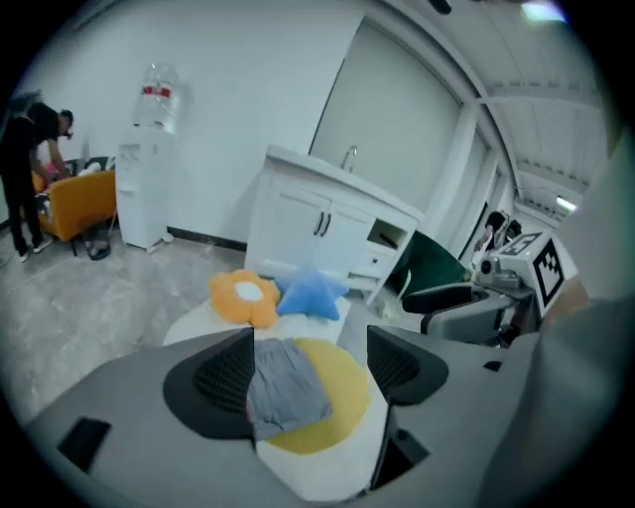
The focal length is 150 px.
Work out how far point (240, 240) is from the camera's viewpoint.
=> It's roughly 1159 millimeters from the lens.
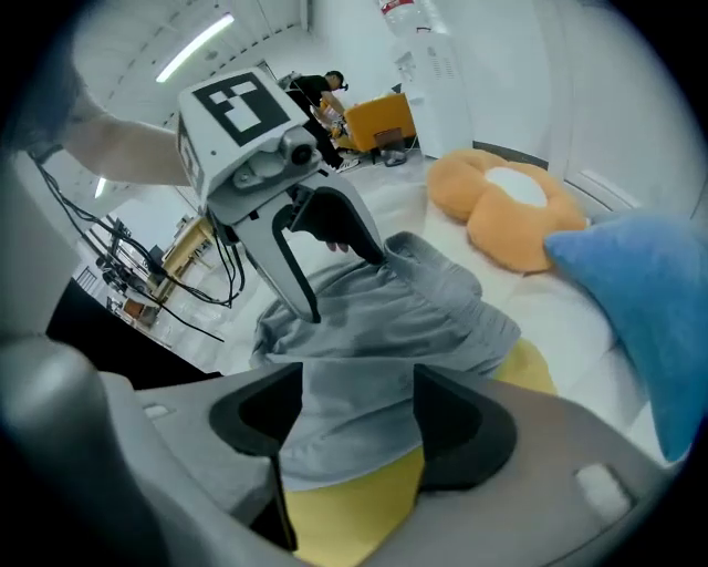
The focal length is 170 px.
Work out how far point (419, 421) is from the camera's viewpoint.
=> It's roughly 72 millimeters from the lens.
